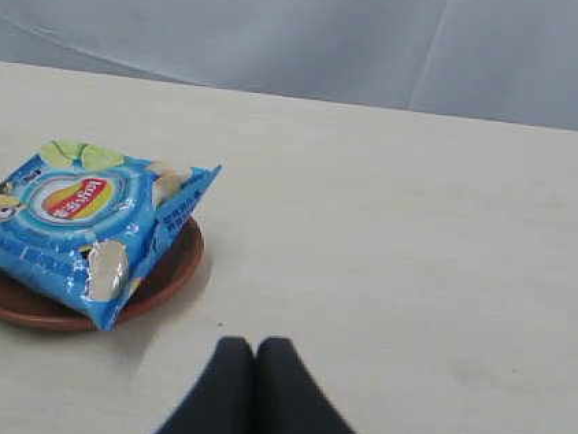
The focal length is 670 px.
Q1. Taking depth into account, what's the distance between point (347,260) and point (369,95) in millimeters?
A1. 509

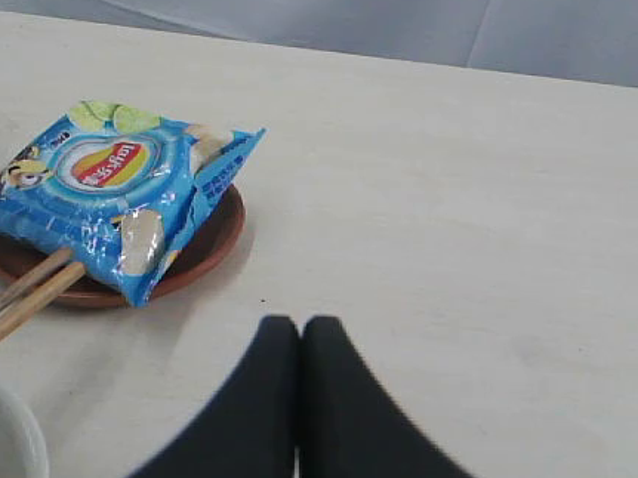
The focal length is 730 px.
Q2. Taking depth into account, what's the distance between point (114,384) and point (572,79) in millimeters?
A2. 722

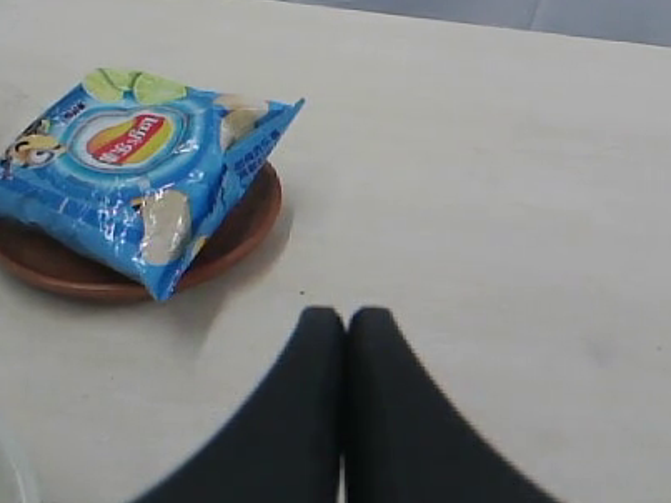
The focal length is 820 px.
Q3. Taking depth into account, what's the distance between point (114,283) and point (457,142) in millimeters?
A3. 253

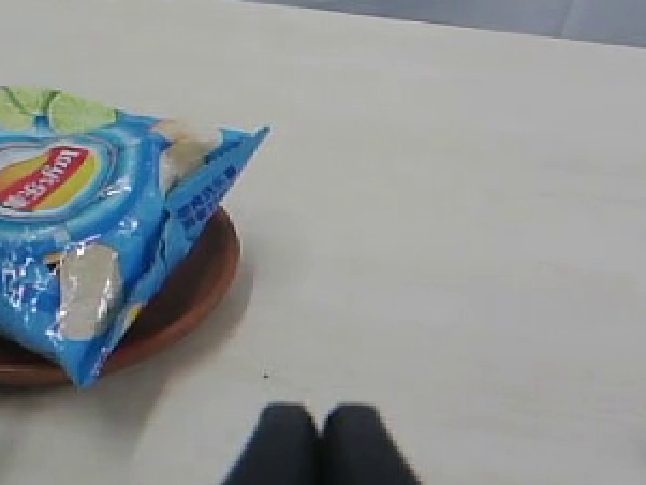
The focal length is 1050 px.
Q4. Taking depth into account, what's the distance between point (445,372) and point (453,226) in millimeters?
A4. 107

